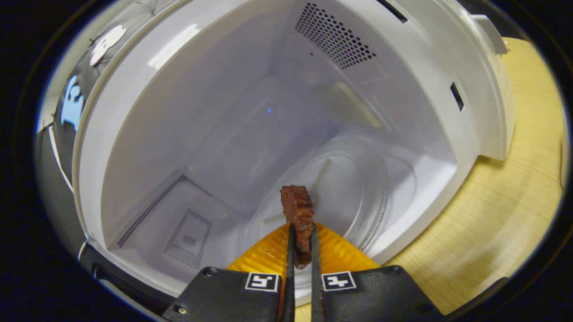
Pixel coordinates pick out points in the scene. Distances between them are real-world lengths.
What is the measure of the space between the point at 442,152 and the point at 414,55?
8.9cm

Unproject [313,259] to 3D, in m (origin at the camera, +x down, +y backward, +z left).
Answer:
(0.064, -0.086, -0.014)

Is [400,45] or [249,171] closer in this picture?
[400,45]

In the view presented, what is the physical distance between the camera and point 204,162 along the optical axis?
33.3 centimetres

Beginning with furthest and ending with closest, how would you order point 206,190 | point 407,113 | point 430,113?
point 206,190
point 407,113
point 430,113

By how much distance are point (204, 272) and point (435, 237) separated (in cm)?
17.3

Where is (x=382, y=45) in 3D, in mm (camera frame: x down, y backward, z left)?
(-72, -68, -52)

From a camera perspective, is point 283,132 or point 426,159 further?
point 283,132

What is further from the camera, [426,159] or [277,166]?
[277,166]

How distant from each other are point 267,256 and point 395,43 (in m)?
0.153

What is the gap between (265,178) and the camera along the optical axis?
0.371 meters

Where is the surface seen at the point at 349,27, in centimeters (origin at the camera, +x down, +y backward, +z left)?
(-9.0, -7.2, -3.6)

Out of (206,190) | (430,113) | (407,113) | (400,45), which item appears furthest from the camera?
(206,190)

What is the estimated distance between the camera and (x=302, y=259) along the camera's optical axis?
10.6cm

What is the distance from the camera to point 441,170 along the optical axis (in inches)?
4.11

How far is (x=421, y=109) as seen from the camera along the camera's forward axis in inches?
3.51

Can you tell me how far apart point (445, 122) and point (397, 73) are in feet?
0.165

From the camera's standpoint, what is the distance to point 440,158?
108 millimetres

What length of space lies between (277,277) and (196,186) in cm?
32.8

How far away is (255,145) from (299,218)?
0.825 ft

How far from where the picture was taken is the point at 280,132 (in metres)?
0.359

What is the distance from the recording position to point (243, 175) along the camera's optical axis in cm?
36.2

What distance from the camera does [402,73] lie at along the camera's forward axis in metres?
0.076
